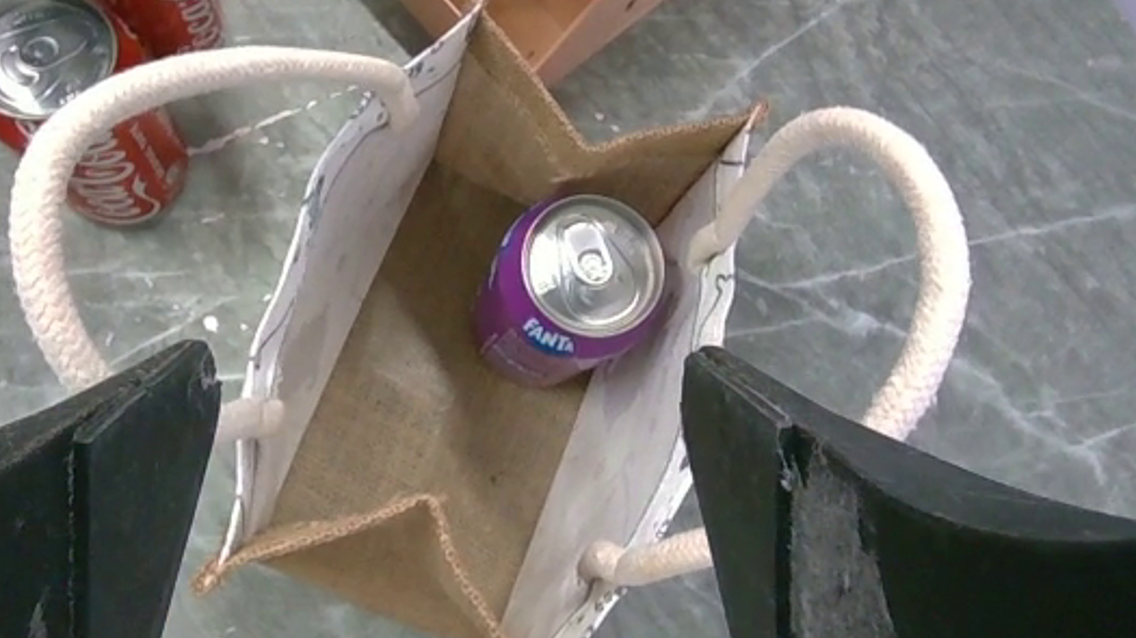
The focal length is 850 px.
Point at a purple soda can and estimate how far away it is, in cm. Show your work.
Position in the image: (574, 295)
Endpoints: (530, 210), (600, 362)
Span in pixels = sqrt((600 - 530)^2 + (362 - 210)^2) = 167 px
Physical span ≈ 6.2 cm
Distance from the camera = focal length * physical span / span in pixels = 850 * 6.2 / 167 = 31.6 cm
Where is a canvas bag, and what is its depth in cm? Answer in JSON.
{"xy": [481, 511], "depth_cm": 39.4}
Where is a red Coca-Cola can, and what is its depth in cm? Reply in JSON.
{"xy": [44, 46], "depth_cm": 31.0}
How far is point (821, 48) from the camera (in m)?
0.49
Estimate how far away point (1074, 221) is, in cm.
48.1
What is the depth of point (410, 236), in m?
0.42
